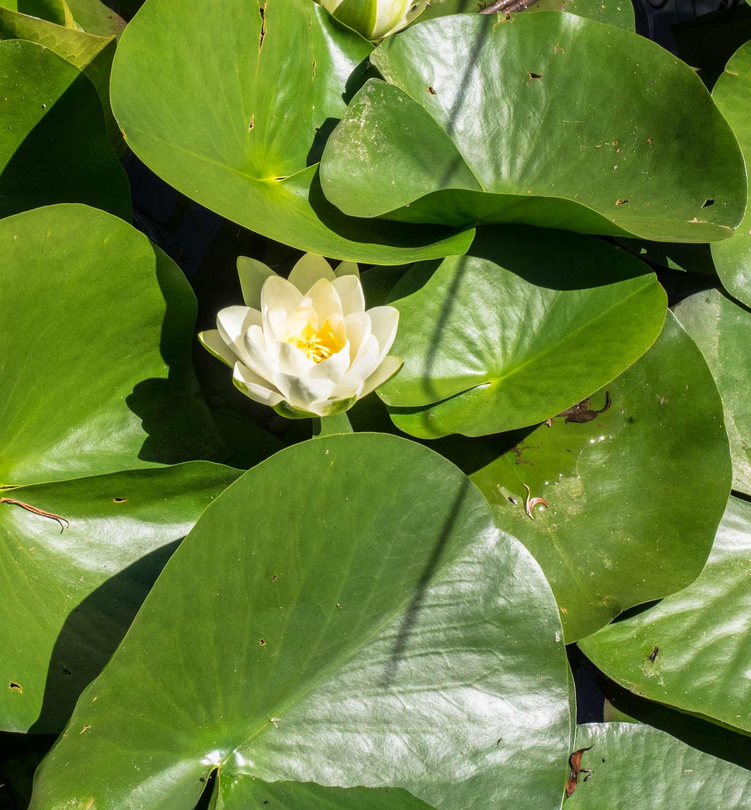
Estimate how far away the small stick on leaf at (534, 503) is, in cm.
126.5
